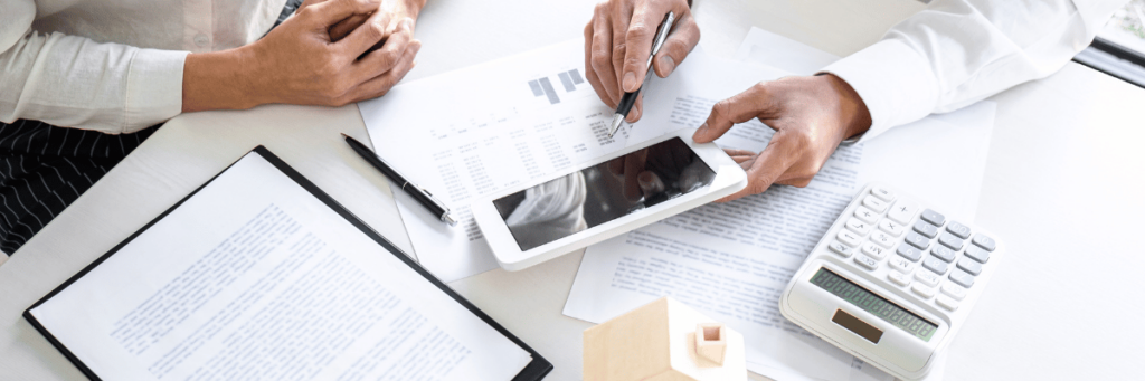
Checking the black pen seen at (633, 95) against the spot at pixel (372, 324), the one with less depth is the spot at pixel (372, 324).
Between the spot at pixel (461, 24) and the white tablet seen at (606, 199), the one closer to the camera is the white tablet seen at (606, 199).
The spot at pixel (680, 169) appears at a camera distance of 58.5 centimeters.
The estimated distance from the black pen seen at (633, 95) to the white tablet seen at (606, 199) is 10.8 centimeters.
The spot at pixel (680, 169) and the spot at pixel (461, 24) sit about 28.9 centimeters from each other.
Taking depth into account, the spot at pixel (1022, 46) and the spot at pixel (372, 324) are 61.1 centimeters apart.
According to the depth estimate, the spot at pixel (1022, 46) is 67.8 centimeters from the camera.
